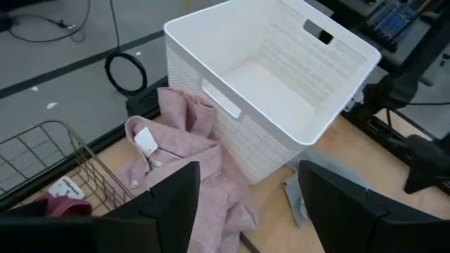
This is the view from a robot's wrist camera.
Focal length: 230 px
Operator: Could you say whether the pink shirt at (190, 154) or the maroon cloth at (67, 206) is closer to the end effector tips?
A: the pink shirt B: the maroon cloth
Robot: A
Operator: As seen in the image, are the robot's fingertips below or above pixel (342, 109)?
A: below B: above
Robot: A
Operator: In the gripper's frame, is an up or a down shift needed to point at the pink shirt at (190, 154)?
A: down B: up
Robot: A
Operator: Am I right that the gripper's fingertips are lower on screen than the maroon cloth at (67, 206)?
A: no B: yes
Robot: A
